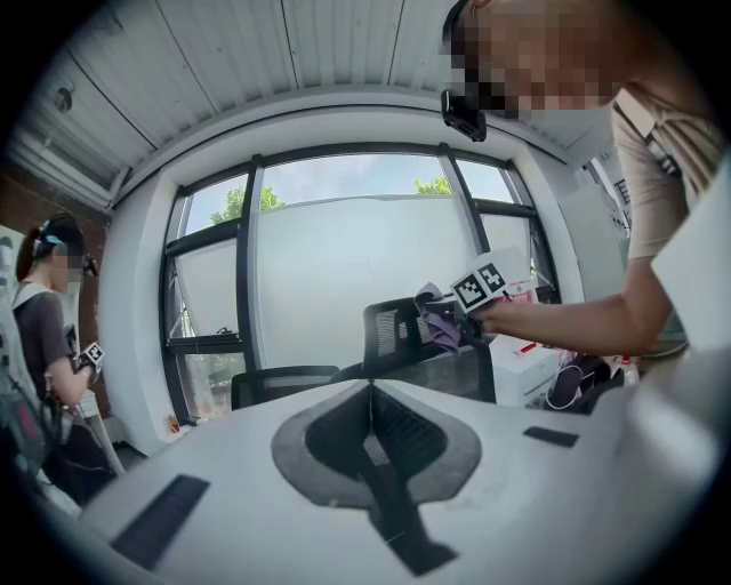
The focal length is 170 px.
Prompt: When you look at this picture and think about how far things are from the camera, which would you say is nearer, the point at 473,235 or the cloth located at 442,329?
Response: cloth located at 442,329

Prompt: Could you tell me how far apart the point at 249,185 and the cloth located at 442,329 really are, in m? Just the number.
Response: 1.585

Prompt: Tell me the distance from the viewpoint to the point at 388,171. Measure in m. Just the number.
Response: 1.279

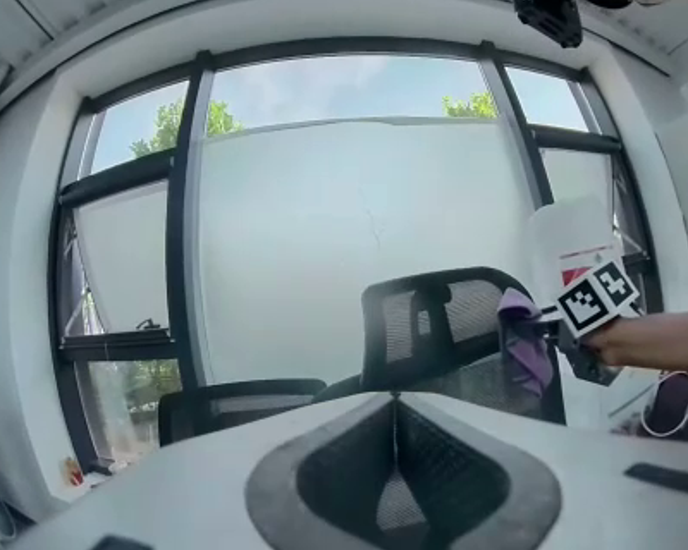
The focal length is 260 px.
Prompt: When you look at this picture and think about how far things are from the camera, which would you say is nearer, the point at 398,79 or the cloth located at 530,346?
Response: cloth located at 530,346

Prompt: Could you tell me how far apart the cloth located at 530,346 and the chair located at 430,322 really are, in m? Just the number.
Response: 0.181

Prompt: Tell me the distance from the viewpoint to the point at 227,50. Measure in m. Just the number.
Response: 1.165

